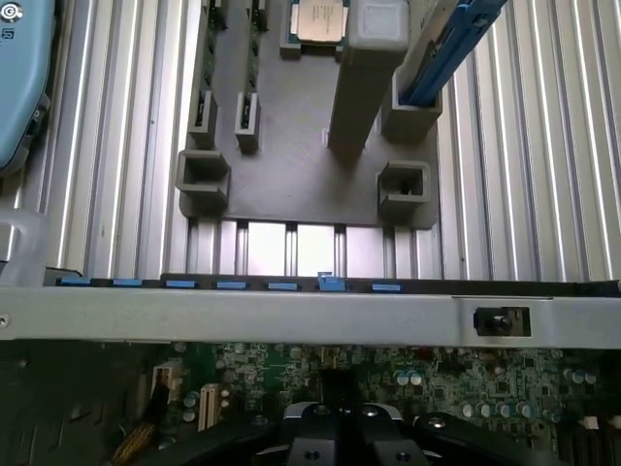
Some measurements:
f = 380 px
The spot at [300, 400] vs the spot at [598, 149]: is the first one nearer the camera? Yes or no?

yes

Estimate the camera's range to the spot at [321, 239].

about 30.7 centimetres

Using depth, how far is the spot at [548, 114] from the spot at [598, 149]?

about 5.2 centimetres

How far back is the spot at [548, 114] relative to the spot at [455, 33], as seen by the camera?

about 12.9 centimetres

